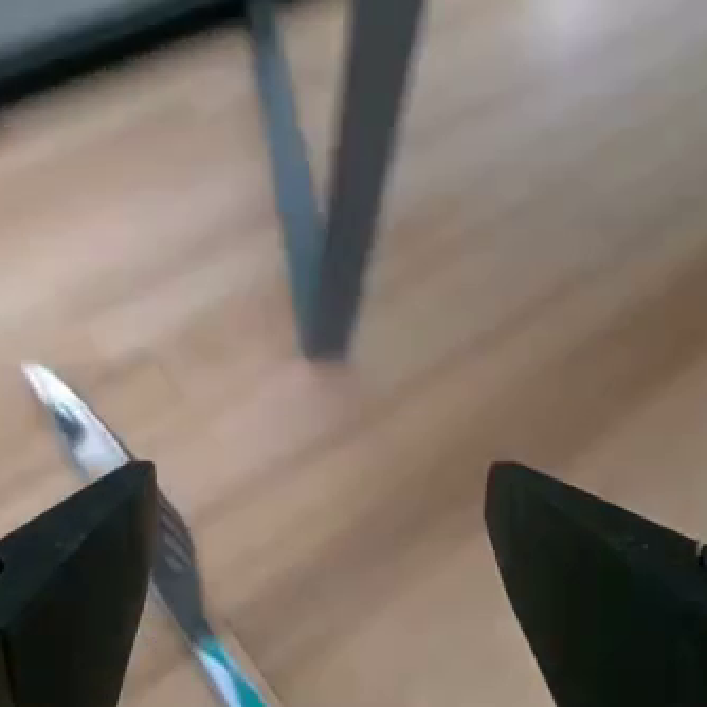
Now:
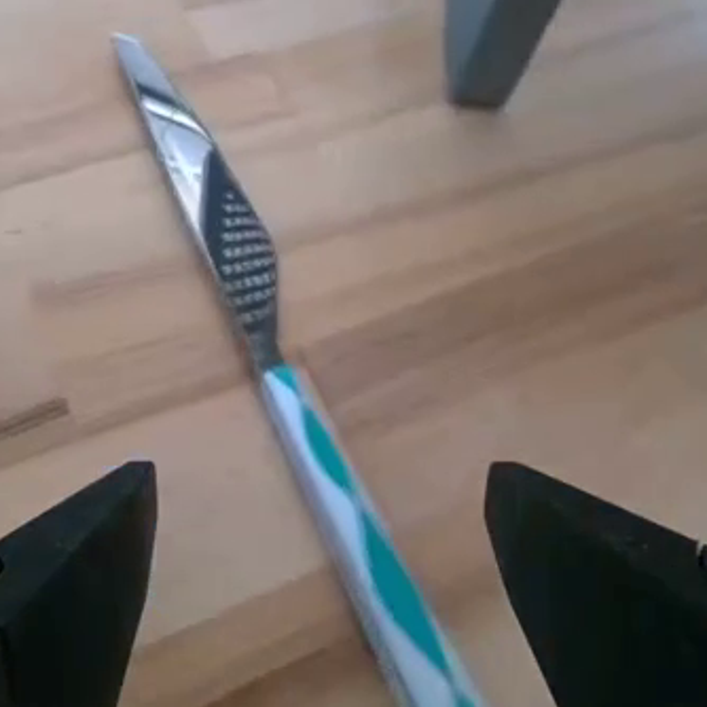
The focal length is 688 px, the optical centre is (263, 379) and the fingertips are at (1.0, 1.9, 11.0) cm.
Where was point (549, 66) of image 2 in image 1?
[383, 299]
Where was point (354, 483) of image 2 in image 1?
out of view
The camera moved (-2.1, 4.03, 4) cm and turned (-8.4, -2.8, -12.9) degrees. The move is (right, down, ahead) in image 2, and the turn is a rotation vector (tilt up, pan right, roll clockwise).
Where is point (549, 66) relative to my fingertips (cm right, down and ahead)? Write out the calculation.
In image 1: (383, 299)
Lens distortion: small
With the camera's turn undone = (383, 299) rotated by (8.4, 2.8, 12.9) degrees = (448, 228)
Shift in y = 228 − 66 = 162 px
Pixels from centre = 228 − 379 = -151 px
Depth = (focal length × move down − pixels from centre × move ahead) / shift = (688 × 4.03 − (-151) × 4) / 162 = (2772.64 − (-604)) / 162 = 3376.64 / 162 = 20.8 cm
Right of the camera = (x − centre x) × depth / focal length = (549 − 263) × 20.8 / 688 = 8.6 cm
Down from the camera = (y − centre y) × depth / focal length = (66 − 379) × 20.8 / 688 = -9.5 cm
Offset = (right, down, depth) − fingertips = (8.6, -9.5, 20.8) − (1.0, 1.9, 11.0) = (7.6, -11.4, 9.8) cm
Between the fingers? no
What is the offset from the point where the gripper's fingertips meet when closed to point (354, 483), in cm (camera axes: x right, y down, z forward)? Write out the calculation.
In image 1: out of view, so can't triangulate
Depth by eye ≈ 13.6 cm
Right of the camera = (x − centre x) × depth / focal length = (354 − 263) × 13.6 / 688 = 1.8 cm
Down from the camera = (y − centre y) × depth / focal length = (483 − 379) × 13.6 / 688 = 2.1 cm
Offset = (right, down, depth) − fingertips = (1.8, 2.1, 13.6) − (1.0, 1.9, 11.0) = (0.8, 0.2, 2.6) cm
Between the fingers? no
